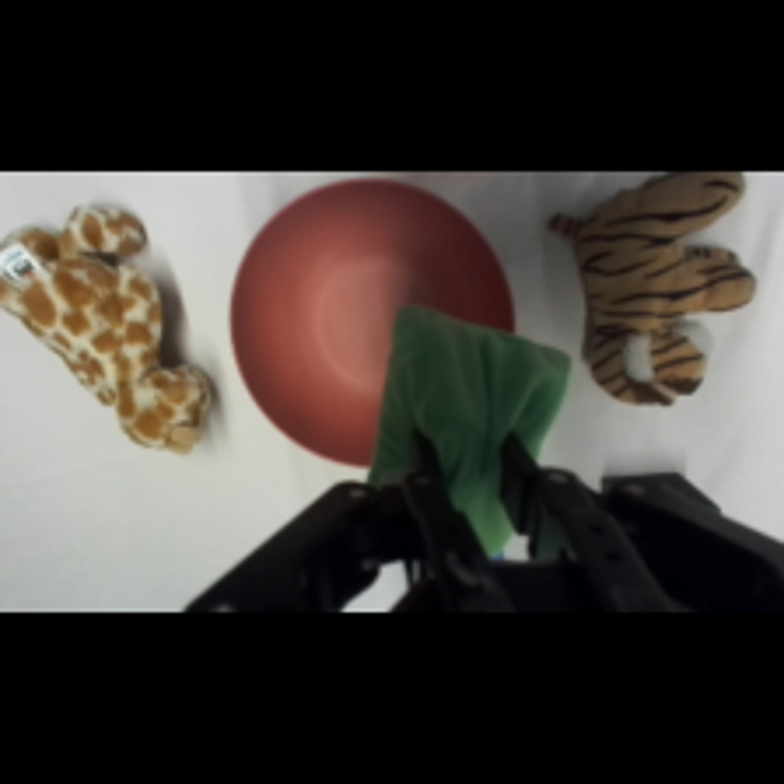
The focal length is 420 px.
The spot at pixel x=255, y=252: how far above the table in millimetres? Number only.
56

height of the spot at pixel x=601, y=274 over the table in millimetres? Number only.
39

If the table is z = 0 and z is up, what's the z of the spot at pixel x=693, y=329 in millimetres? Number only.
46

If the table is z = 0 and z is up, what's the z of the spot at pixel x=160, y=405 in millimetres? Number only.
59

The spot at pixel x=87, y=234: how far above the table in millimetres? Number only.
25

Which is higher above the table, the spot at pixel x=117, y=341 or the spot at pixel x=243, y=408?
spot at pixel x=117, y=341

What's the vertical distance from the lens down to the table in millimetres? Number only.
318

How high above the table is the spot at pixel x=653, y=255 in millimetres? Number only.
58

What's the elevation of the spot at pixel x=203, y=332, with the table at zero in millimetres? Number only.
0

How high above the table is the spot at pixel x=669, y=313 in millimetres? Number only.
58

